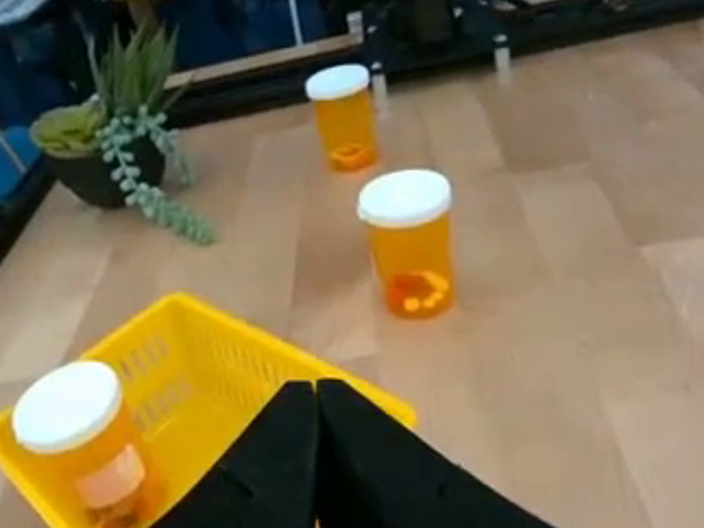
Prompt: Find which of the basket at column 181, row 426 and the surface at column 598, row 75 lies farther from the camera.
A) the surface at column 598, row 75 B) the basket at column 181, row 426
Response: A

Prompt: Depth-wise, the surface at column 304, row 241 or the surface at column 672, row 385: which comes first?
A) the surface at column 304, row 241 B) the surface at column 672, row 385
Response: B

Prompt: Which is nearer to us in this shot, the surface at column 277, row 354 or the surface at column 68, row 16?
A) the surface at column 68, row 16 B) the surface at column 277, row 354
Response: B

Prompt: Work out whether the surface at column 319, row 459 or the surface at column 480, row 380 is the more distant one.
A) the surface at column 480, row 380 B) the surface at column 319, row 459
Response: A

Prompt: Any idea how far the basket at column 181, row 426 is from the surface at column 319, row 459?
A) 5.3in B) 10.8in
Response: B

